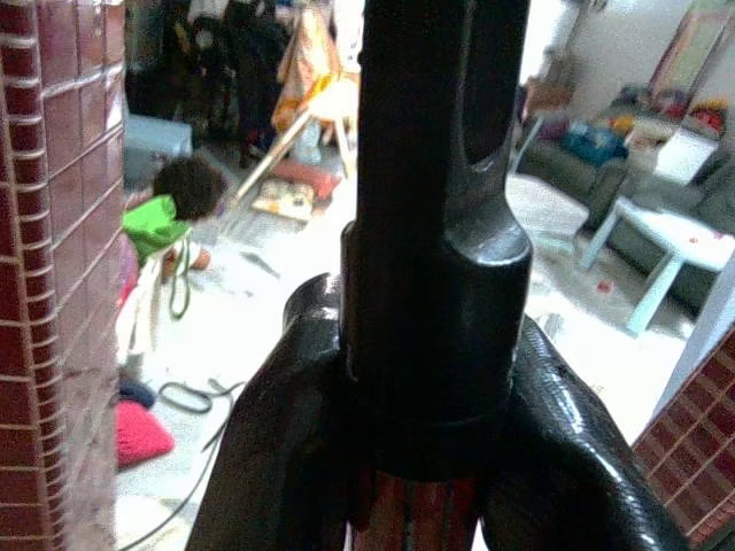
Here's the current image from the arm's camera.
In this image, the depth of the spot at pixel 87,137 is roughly 35.6 centimetres.
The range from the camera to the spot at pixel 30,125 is 27.5 centimetres.
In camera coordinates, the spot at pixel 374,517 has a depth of 6.8 centimetres.
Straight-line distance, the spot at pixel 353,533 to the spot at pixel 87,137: 38.5 centimetres.
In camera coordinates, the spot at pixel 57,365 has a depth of 36.5 centimetres.
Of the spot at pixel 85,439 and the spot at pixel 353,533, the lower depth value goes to the spot at pixel 353,533.
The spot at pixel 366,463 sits 6.4 centimetres from the camera.
